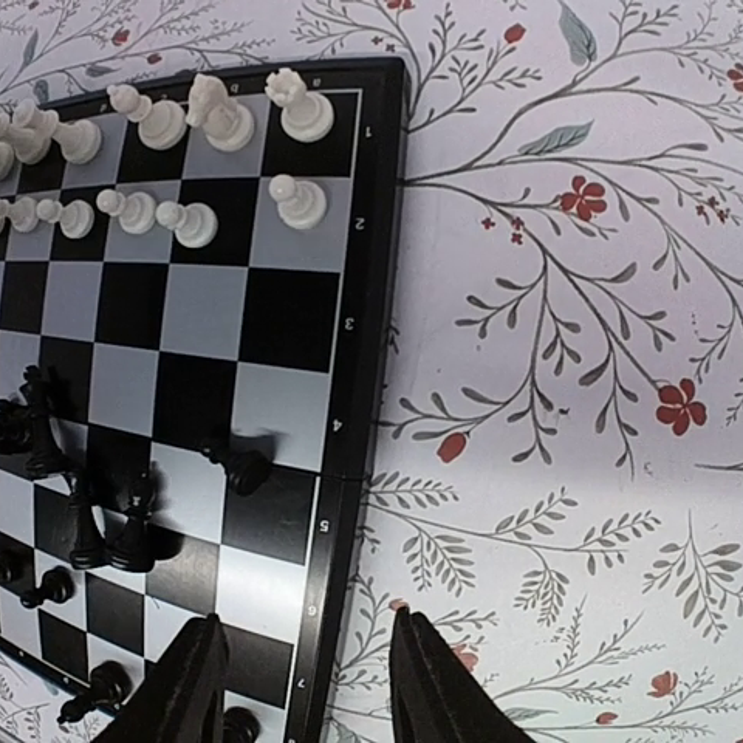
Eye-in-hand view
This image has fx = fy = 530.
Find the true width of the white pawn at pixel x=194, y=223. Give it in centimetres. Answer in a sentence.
A grasp on the white pawn at pixel x=194, y=223 requires a jaw opening of about 1.4cm.
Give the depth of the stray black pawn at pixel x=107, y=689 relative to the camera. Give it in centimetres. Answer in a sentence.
The image puts the stray black pawn at pixel x=107, y=689 at a depth of 18.6cm.
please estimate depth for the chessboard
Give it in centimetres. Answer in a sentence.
From the lens, the chessboard is about 17.3cm away.
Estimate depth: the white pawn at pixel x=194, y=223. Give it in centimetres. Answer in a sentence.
Judging by eye, the white pawn at pixel x=194, y=223 is 17.0cm from the camera.
